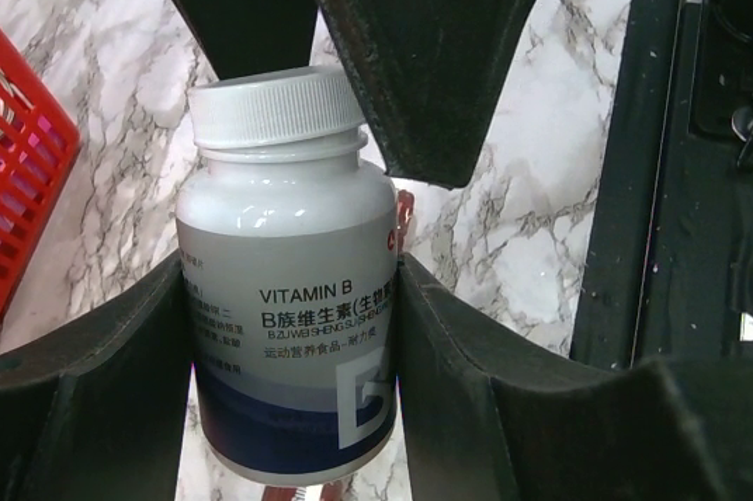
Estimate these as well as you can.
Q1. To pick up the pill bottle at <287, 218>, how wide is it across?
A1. 4.5 cm

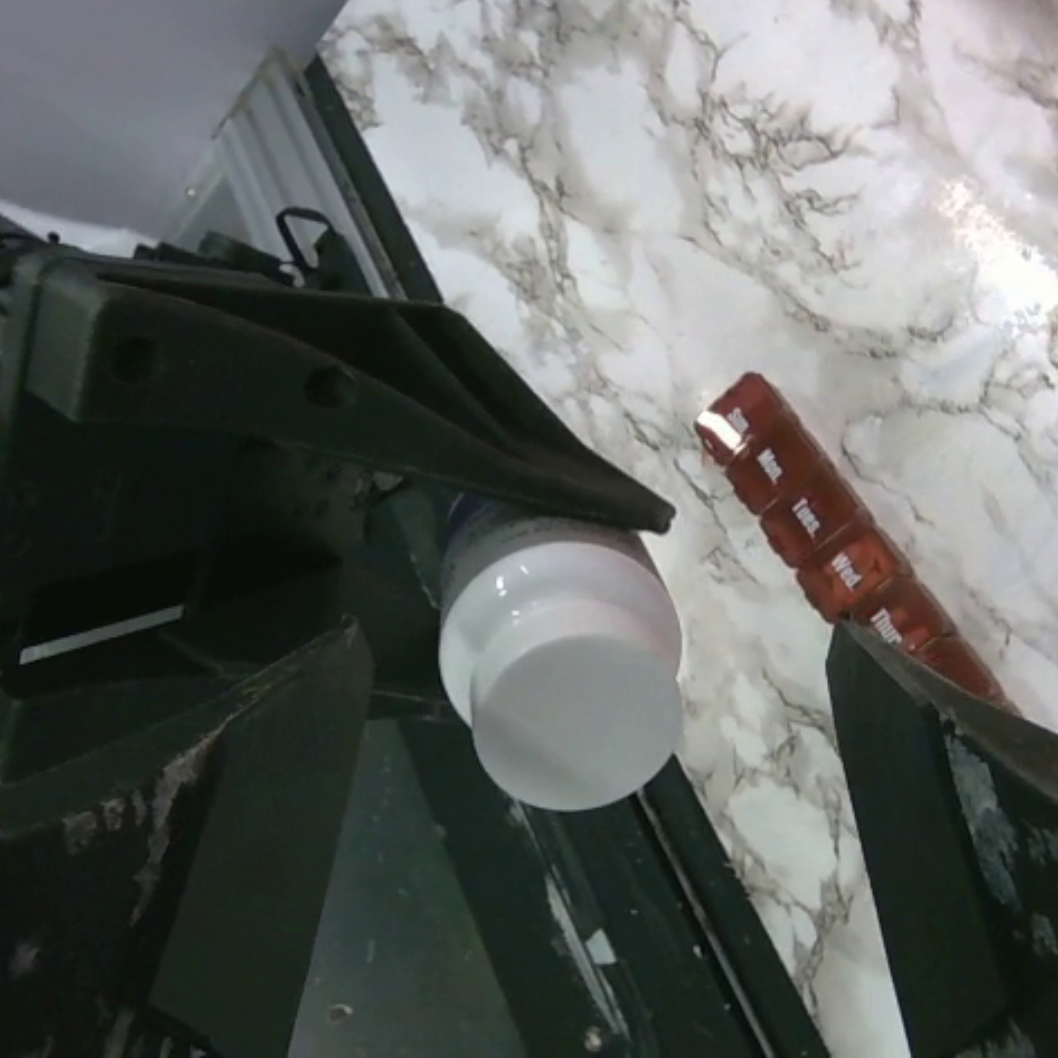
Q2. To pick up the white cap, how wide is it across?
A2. 3.8 cm

